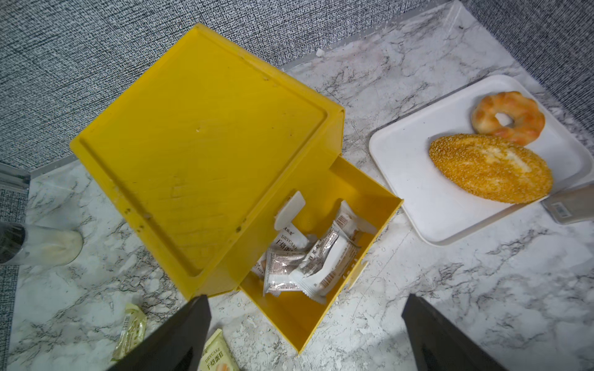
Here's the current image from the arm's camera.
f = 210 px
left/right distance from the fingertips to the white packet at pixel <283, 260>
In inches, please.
1.0 in to the left
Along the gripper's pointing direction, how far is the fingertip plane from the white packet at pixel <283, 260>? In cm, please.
12.4 cm
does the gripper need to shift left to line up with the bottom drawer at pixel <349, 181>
No
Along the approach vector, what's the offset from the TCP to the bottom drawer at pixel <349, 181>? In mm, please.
199 mm
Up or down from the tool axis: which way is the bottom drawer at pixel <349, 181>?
Down
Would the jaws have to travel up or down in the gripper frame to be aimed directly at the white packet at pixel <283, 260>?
Down
